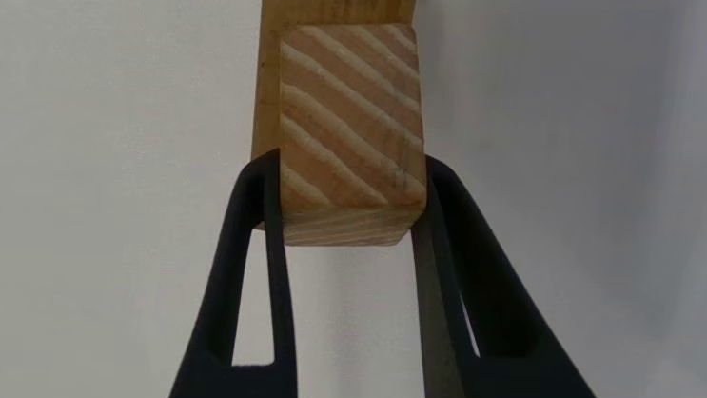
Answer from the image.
Pixel [609, 212] and pixel [305, 217]: which one is nearer to the camera?
=> Pixel [305, 217]
The block near [349, 123] and pixel [545, 143]: which one is nearer to the camera?
=> The block near [349, 123]
Pixel [595, 81] and pixel [390, 217]: which one is nearer to the camera?
=> Pixel [390, 217]
Pixel [7, 218] and pixel [441, 286]: which one is nearer to the camera?
=> Pixel [441, 286]
What distance separates pixel [545, 143] from the block near [349, 123]?
=> 85 millimetres
